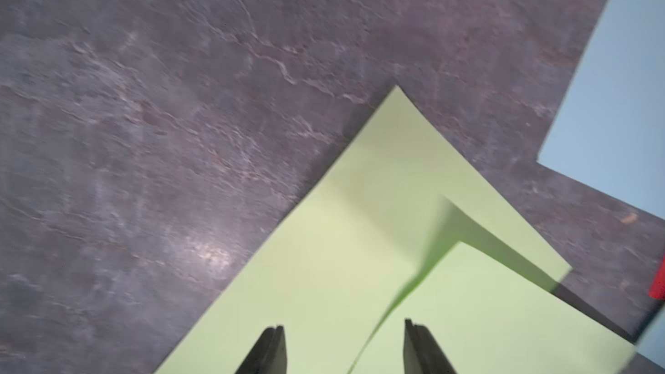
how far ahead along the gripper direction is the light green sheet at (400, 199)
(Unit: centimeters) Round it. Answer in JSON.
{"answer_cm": 8}
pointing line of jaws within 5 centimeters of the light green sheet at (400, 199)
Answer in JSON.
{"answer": true}
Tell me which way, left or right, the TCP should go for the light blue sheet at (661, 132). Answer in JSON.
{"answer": "right"}
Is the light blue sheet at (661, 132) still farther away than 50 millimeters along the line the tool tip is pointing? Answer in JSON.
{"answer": true}
